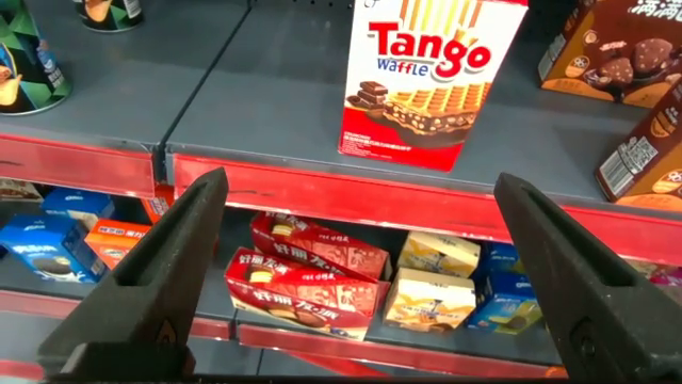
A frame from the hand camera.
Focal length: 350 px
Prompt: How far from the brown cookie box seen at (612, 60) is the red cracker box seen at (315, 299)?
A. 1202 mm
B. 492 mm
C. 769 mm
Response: B.

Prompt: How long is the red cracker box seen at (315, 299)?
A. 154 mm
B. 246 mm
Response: B.

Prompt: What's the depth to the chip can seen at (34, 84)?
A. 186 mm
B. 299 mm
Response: B.

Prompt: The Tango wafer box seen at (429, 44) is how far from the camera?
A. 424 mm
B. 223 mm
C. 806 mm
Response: B.

